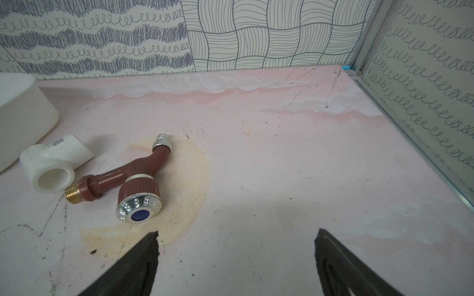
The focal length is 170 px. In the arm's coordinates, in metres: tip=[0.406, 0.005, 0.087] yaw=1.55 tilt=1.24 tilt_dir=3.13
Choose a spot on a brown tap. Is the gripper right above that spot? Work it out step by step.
Brown tap: at (139, 202)
Where the gripper would land: (237, 266)
Offset right in the image ≈ -0.090 m
Offset up in the image ≈ 0.040 m
Image right, in the arm's axes = (cos(yaw), sin(yaw)) = (cos(1.55), sin(1.55)) = (0.021, 1.000)
Image up, in the arm's axes = (-sin(yaw), cos(yaw)) = (-1.000, 0.021)
Move = offset right × image right + offset up × image up = -0.090 × (0.021, 1.000) + 0.040 × (-1.000, 0.021) = (-0.042, -0.089) m
New position = tip + move = (0.406, 0.005) + (-0.042, -0.089) = (0.364, -0.084) m
Length of the move = √((-0.042)² + (-0.089)²) = 0.098 m
Lined up (within 0.02 m)? 0.098 ≥ 0.02, so no
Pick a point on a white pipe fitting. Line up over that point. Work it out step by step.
White pipe fitting: at (50, 163)
Where the gripper would land: (237, 266)
Offset right in the image ≈ -0.204 m
Offset up in the image ≈ 0.081 m
Image right, in the arm's axes = (cos(yaw), sin(yaw)) = (cos(1.55), sin(1.55)) = (0.021, 1.000)
Image up, in the arm's axes = (-sin(yaw), cos(yaw)) = (-1.000, 0.021)
Move = offset right × image right + offset up × image up = -0.204 × (0.021, 1.000) + 0.081 × (-1.000, 0.021) = (-0.085, -0.202) m
New position = tip + move = (0.406, 0.005) + (-0.085, -0.202) = (0.321, -0.197) m
Length of the move = √((-0.085)² + (-0.202)²) = 0.219 m
Lined up before the move (within 0.02 m)? 0.219 ≥ 0.02, so no
